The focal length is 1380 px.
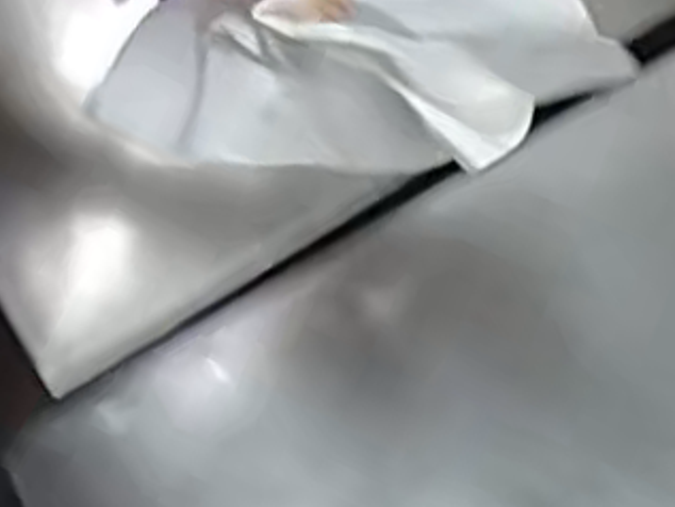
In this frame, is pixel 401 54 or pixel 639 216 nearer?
pixel 401 54

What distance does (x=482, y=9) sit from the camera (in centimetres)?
30.3

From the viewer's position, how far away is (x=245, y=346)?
50.3cm

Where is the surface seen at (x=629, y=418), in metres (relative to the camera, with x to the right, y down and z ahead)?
(0.104, 0.059, 0.491)

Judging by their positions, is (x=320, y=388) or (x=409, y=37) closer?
(x=409, y=37)

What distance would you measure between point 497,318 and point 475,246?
0.028m

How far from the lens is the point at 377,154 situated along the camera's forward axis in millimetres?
362

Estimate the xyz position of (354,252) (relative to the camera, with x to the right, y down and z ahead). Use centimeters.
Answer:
(0.6, -0.1, 51.0)

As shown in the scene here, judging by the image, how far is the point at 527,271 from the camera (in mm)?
507

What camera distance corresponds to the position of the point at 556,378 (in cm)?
49.7

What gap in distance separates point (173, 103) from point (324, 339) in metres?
0.159

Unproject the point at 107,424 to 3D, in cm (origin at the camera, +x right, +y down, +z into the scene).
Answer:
(-8.0, 5.9, 49.4)

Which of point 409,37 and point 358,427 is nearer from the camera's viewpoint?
point 409,37

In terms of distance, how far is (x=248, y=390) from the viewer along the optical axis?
0.499 metres

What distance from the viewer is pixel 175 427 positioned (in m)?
0.496

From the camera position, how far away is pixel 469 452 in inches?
19.36

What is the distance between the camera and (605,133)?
20.54 inches

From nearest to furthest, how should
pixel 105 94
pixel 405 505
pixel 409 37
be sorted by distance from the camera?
1. pixel 409 37
2. pixel 105 94
3. pixel 405 505

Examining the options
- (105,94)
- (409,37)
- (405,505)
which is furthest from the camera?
(405,505)

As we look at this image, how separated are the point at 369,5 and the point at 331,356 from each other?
0.216 m

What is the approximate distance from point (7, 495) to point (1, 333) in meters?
0.056

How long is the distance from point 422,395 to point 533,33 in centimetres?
21.6

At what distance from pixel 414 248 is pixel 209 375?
0.286 ft
